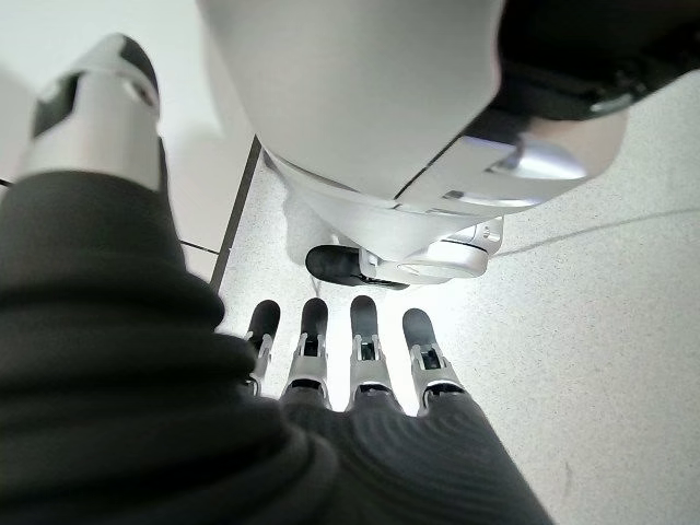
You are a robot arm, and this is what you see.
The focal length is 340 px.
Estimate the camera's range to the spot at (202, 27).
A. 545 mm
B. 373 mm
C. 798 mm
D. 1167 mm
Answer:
B
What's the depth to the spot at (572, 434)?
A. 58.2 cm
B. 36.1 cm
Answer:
A
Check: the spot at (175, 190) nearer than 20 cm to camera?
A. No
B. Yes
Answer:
A
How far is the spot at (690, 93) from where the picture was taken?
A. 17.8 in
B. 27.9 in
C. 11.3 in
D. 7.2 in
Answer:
B
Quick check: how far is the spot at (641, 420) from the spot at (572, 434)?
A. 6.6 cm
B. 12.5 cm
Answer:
B
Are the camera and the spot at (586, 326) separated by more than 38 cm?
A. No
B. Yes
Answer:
B
